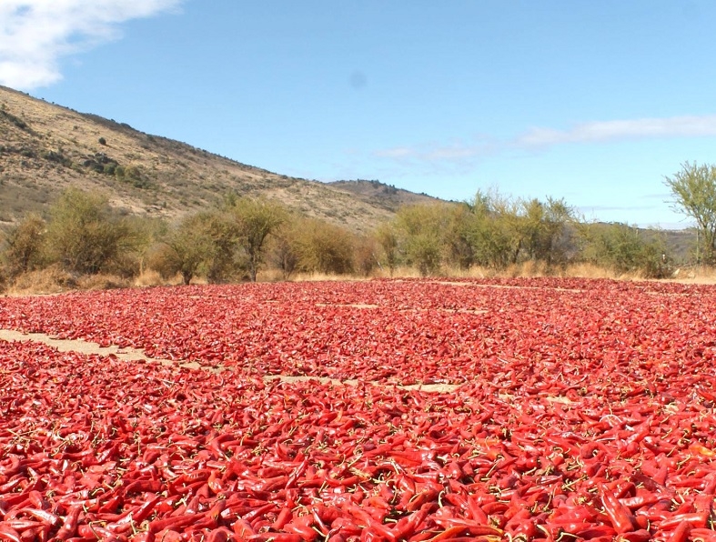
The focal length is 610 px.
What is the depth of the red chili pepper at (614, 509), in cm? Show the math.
Edge pixels: (602, 483), (626, 532)
Real size ≈ 28.9 cm
Size in the image = √((626 − 602)² + (532 − 483)²) = 55 px
Distance = focal length × real size / size in the image = 610 × 28.9 / 55 = 320.5 cm
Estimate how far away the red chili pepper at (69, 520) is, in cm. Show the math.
Edge pixels: (79, 505), (59, 540)
Real size ≈ 24.7 cm
Size in the image = √((79 − 59)² + (540 − 505)²) = 40 px
Distance = focal length × real size / size in the image = 610 × 24.7 / 40 = 376.7 cm
